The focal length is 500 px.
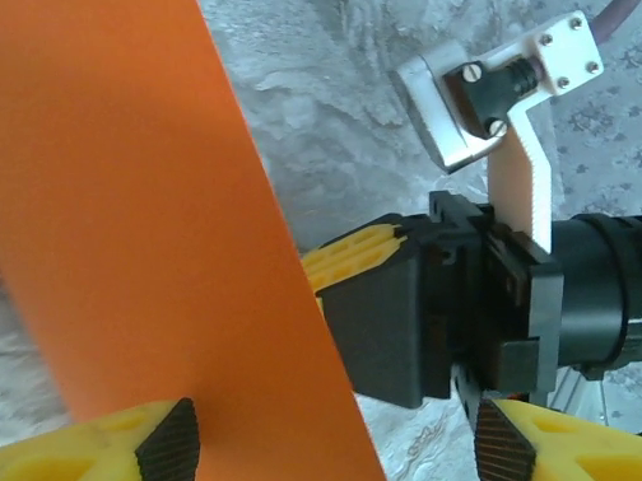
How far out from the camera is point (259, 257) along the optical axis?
0.089m

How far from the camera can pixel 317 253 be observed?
0.211 metres

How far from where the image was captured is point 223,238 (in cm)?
9.0

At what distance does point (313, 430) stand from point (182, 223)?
46 mm

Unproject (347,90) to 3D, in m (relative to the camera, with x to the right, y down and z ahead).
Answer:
(0.014, -0.079, 0.264)

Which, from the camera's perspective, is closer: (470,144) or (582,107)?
(470,144)

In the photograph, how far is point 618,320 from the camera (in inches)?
6.76

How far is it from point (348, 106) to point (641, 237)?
0.151 metres

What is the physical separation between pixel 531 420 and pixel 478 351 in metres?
0.095

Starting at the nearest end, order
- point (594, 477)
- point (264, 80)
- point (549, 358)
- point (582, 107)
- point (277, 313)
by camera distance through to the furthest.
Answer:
point (594, 477), point (277, 313), point (549, 358), point (264, 80), point (582, 107)

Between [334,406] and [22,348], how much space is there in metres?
0.096

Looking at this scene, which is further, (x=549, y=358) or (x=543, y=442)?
(x=549, y=358)

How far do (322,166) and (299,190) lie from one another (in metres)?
0.022

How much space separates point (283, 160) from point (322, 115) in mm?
40

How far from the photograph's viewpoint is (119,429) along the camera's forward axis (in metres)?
0.077

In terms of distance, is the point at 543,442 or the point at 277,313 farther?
the point at 277,313

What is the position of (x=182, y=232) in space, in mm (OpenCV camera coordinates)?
(-25, -2, 91)

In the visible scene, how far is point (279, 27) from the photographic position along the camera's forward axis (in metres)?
0.227

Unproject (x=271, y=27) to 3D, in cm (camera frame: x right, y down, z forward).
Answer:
(-2.2, -9.6, 22.4)

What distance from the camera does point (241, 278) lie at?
91mm

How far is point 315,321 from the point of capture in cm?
9.0

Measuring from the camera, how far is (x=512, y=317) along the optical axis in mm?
157

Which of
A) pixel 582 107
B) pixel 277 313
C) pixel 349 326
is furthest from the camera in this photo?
pixel 582 107
